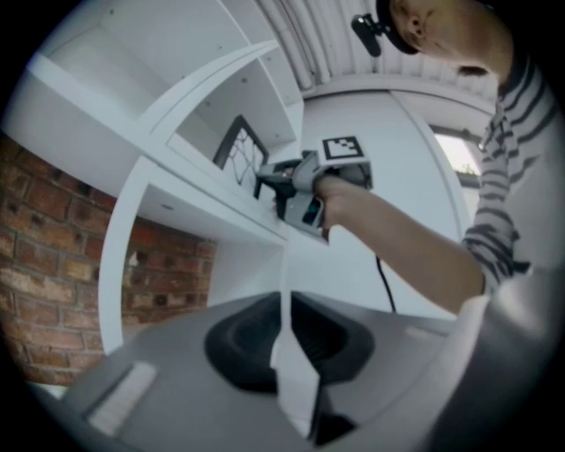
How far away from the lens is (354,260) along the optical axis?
1.669 ft

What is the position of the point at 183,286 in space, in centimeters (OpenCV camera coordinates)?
(-31.3, 18.8, 33.8)

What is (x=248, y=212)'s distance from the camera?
0.178 meters

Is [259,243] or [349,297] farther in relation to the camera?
[349,297]

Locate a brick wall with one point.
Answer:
[53,290]

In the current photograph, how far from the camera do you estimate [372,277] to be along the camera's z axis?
460 millimetres

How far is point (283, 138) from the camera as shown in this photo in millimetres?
377

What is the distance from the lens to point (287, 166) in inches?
7.99

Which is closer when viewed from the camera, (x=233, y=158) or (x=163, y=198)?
(x=163, y=198)

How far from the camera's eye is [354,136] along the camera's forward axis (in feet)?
0.525

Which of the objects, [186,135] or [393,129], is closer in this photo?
[186,135]

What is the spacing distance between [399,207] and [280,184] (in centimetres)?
59.9

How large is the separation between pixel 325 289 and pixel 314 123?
1.127 meters

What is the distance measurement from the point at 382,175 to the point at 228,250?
76.6 cm

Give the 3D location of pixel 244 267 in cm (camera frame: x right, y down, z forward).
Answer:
(-9.5, 10.1, 31.4)

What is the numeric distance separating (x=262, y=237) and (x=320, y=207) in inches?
4.02

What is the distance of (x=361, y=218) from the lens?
14.1 centimetres

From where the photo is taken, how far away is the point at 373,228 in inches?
5.17
